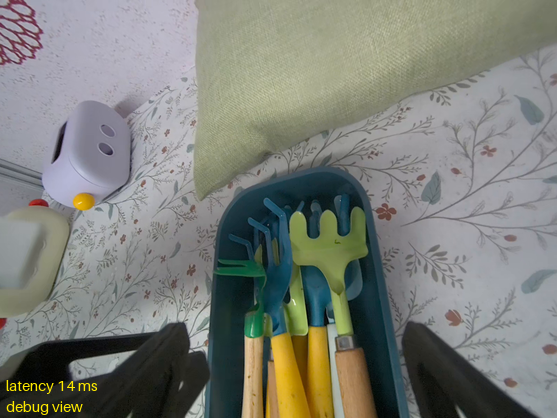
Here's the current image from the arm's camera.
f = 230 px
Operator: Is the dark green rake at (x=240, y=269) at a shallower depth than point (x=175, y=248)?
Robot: yep
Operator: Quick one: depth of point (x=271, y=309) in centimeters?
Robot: The z-distance from the camera to point (x=271, y=309) is 22 cm.
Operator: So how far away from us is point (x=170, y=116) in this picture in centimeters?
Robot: The range from the camera to point (x=170, y=116) is 52 cm.
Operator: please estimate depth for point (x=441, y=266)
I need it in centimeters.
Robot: Point (x=441, y=266) has a depth from the camera of 21 cm.
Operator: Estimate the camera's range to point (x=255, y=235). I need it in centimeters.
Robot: Along the camera's viewing axis, point (x=255, y=235) is 28 cm out.
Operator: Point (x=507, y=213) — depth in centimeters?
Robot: In camera coordinates, point (x=507, y=213) has a depth of 19 cm.
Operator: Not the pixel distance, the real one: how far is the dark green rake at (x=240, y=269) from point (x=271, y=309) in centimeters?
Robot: The vector from the dark green rake at (x=240, y=269) to point (x=271, y=309) has a length of 5 cm.
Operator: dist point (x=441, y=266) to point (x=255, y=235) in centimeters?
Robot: Between point (x=441, y=266) and point (x=255, y=235), the distance is 19 cm.
